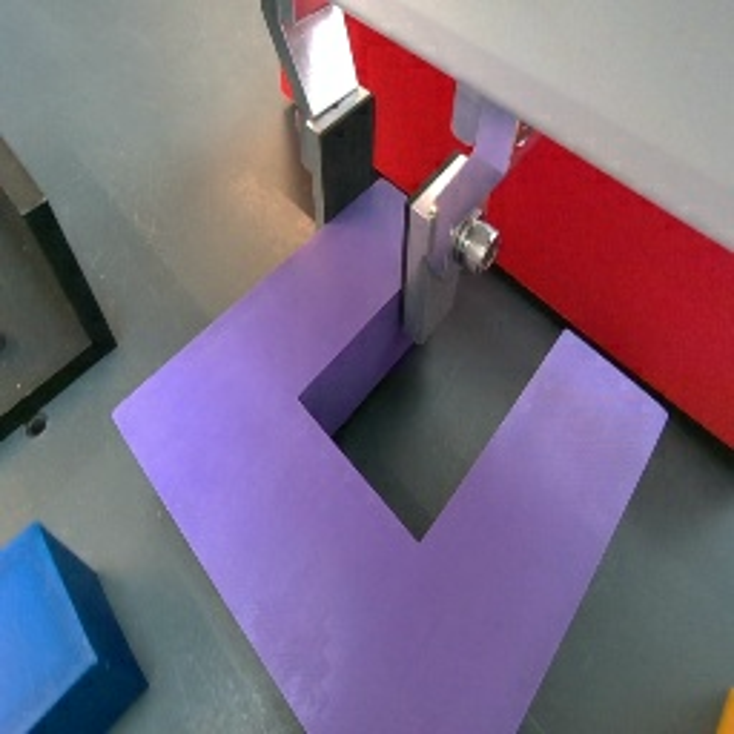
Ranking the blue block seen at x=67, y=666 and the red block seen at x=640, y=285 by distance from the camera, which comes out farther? the red block
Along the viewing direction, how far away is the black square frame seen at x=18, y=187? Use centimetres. 12.0 centimeters
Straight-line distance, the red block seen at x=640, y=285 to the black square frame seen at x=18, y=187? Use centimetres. 18.3 centimeters
